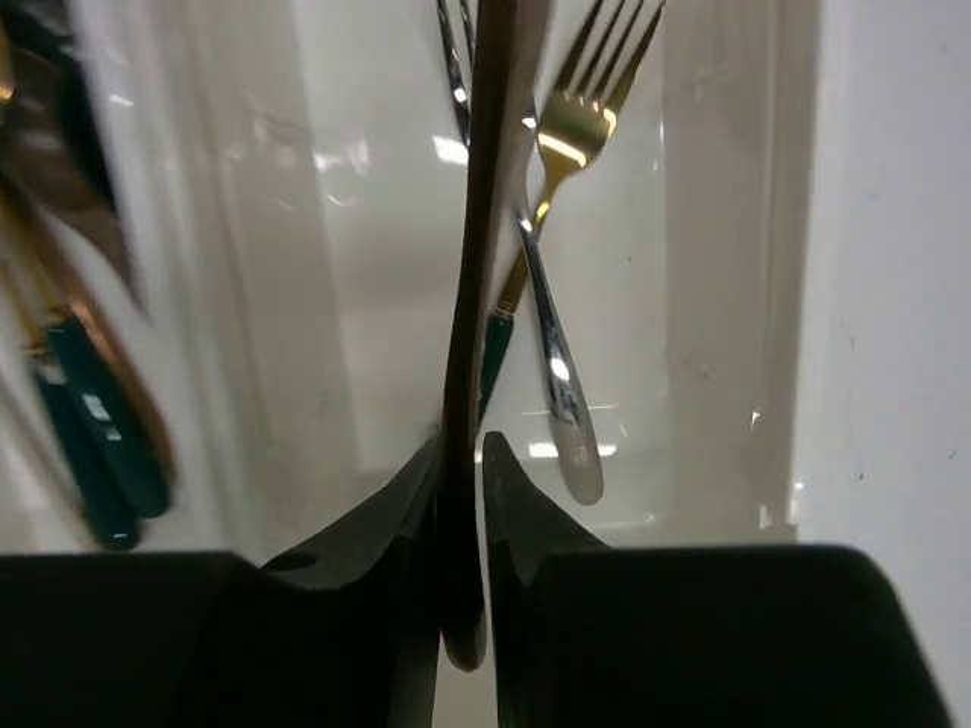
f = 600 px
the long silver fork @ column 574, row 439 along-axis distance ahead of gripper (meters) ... 0.047
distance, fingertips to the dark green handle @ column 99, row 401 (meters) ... 0.144
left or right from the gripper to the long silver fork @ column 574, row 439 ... right
